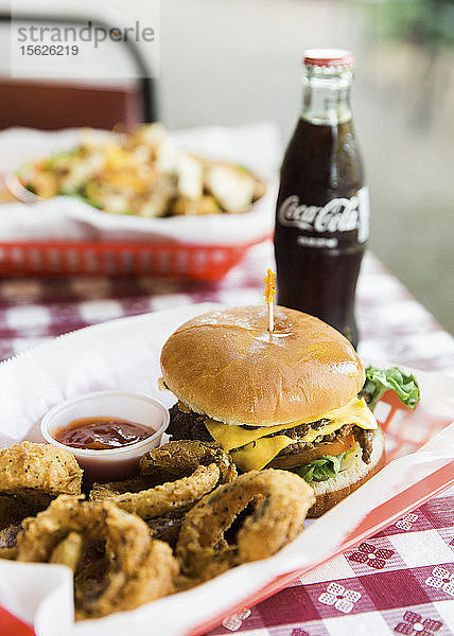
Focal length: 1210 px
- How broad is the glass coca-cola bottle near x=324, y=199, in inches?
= 2.2
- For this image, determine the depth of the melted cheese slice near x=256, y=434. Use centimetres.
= 65.0
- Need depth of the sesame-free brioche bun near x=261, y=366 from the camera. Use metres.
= 0.645
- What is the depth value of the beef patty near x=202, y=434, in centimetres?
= 67.6
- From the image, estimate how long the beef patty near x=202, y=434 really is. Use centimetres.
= 11.4
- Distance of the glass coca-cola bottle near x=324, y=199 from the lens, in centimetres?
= 76.5
